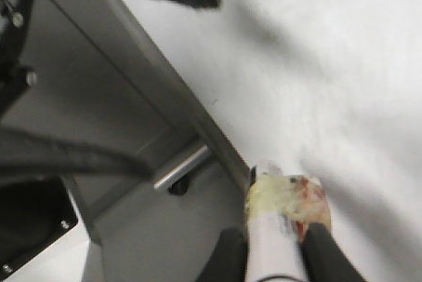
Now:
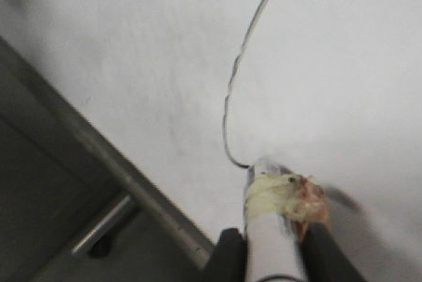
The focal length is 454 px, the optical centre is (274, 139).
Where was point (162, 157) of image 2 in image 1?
hidden
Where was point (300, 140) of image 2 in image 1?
out of view
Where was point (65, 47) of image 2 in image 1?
[199, 44]
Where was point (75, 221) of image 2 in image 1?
[159, 159]
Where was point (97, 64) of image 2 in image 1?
[231, 71]
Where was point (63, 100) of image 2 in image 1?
[190, 91]
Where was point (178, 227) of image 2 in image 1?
hidden
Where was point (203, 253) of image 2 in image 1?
out of view
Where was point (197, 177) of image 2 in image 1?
hidden
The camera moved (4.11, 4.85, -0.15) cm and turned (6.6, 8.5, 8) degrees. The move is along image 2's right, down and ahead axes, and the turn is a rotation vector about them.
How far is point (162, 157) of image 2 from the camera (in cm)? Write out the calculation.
Same point in image 1: hidden, so can't triangulate
Depth by eye ≈ 28.2 cm
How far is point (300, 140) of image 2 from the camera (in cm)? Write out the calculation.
Same point in image 1: out of view, so can't triangulate
Depth by eye ≈ 20.0 cm
